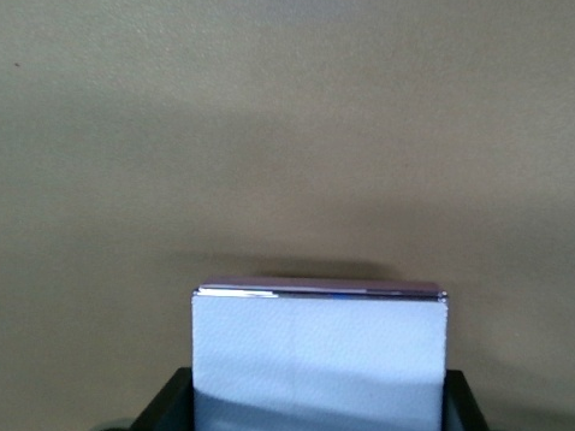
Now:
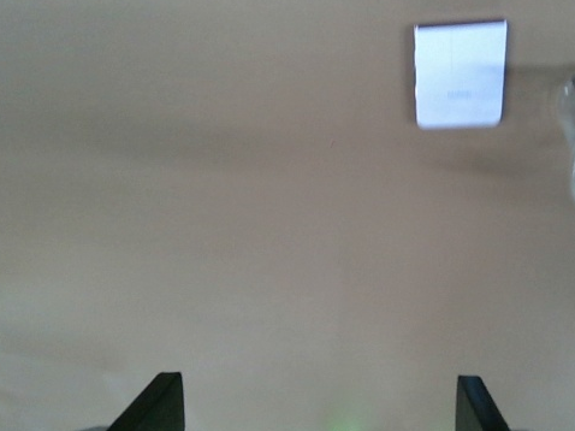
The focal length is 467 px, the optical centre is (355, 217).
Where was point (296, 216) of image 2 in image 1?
out of view
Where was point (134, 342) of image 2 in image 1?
out of view
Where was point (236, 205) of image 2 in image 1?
out of view
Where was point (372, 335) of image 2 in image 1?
out of view
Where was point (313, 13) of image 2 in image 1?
[109, 223]
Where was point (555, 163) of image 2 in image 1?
out of view
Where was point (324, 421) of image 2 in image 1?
out of view
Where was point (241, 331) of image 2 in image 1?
out of view
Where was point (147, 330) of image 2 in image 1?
out of view
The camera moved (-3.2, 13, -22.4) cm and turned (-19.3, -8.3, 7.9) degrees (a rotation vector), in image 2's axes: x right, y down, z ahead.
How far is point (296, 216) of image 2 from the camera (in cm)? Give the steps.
In image 1: out of view, so can't triangulate
Depth ≈ 50.7 cm
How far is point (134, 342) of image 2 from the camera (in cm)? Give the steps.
In image 1: out of view, so can't triangulate
Depth ≈ 65.4 cm
